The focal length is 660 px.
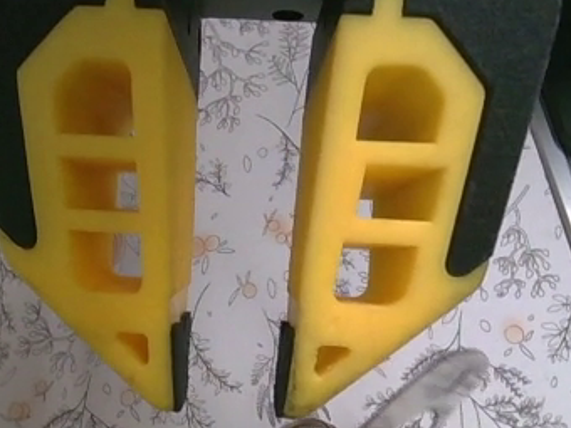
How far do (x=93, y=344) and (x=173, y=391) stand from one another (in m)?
0.015

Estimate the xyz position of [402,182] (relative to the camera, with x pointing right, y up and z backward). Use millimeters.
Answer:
(17, 4, -100)

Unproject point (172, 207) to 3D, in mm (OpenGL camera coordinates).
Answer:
(-17, 1, -96)

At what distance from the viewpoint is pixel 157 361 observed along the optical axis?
3.86 inches

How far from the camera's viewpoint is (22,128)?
3.46 inches

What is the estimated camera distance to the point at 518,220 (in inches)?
14.02

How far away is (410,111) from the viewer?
0.321ft

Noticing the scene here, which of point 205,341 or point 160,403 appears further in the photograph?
point 205,341

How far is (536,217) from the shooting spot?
0.355 meters

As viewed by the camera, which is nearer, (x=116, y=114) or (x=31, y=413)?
(x=116, y=114)

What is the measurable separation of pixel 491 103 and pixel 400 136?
0.65 inches

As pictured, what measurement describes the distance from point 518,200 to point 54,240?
309 mm

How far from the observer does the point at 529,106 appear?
0.090 m

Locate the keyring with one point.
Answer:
(293, 427)

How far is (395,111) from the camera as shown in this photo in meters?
0.101

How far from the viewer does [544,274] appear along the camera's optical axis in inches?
13.49

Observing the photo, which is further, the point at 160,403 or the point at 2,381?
the point at 2,381

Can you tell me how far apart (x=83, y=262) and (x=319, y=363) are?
1.57 inches
